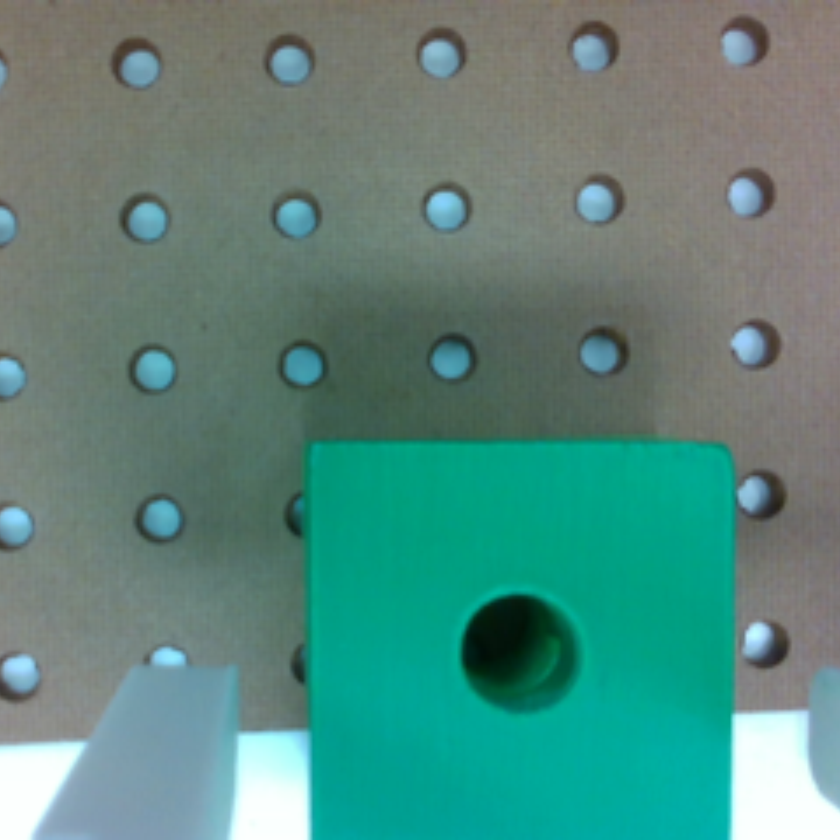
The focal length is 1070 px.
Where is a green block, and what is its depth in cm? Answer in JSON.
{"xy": [467, 568], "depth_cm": 14.7}
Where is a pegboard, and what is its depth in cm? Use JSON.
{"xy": [218, 141], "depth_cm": 17.5}
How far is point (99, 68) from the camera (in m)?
0.175
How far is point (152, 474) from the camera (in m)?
0.175
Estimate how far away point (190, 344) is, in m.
0.175
